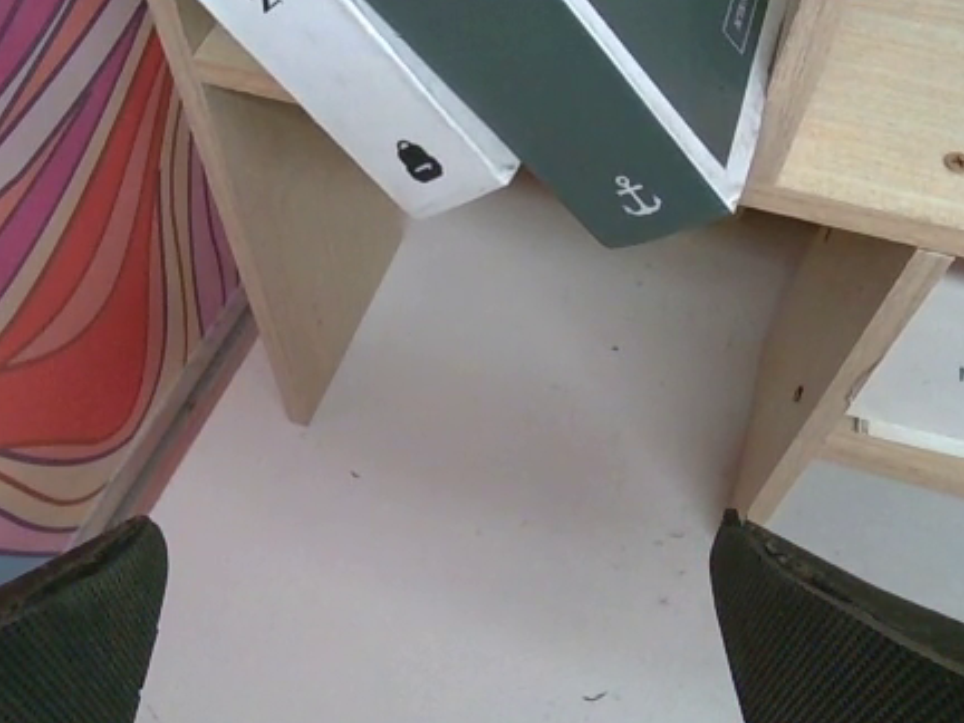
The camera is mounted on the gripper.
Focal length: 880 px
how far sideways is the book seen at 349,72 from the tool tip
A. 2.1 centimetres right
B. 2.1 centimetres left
B. 2.1 centimetres left
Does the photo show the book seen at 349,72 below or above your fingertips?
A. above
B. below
A. above
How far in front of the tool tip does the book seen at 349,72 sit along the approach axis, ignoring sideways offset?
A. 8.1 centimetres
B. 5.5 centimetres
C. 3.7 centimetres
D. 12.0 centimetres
D. 12.0 centimetres
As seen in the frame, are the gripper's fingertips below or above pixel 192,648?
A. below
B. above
B. above
